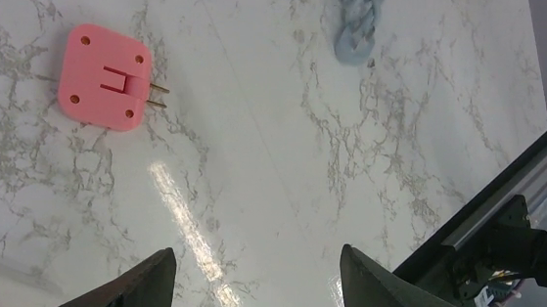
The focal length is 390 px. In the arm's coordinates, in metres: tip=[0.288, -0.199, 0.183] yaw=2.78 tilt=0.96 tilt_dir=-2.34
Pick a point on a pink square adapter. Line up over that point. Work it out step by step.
Pink square adapter: pixel (105, 76)
Where the gripper would land: (150, 227)
Offset right in the picture: about -0.035 m
Offset up in the picture: about 0.107 m
Picture right, in the arm's axes = (cos(yaw), sin(yaw)) = (cos(2.78), sin(2.78)) = (-0.935, 0.354)
Picture up, in the arm's axes = (-sin(yaw), cos(yaw)) = (-0.354, -0.935)
Move = offset right * picture right + offset up * picture up = -0.035 * (-0.935, 0.354) + 0.107 * (-0.354, -0.935) = (-0.005, -0.112) m
Target = tip + move = (0.288, -0.199) + (-0.005, -0.112) = (0.283, -0.311) m
Length of the move = sqrt((-0.005)^2 + (-0.112)^2) = 0.112 m
Lined up already (within 0.02 m)? 0.112 >= 0.02, so no
